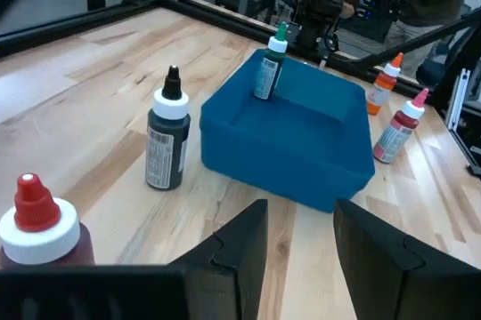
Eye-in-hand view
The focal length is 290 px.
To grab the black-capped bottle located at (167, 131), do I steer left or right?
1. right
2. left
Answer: 2
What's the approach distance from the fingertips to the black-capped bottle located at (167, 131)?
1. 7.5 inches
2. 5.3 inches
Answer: 2
